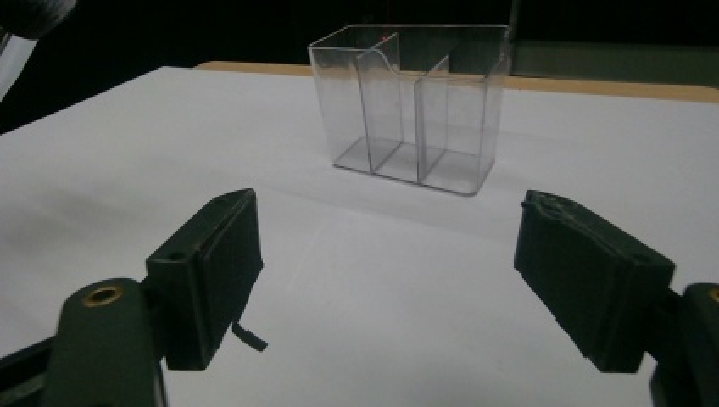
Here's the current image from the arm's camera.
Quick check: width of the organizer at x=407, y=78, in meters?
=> I'd say 0.129 meters.
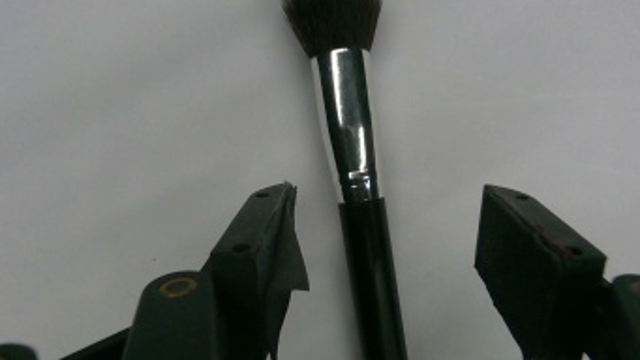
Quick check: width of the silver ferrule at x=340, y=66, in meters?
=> I'd say 0.016 meters.
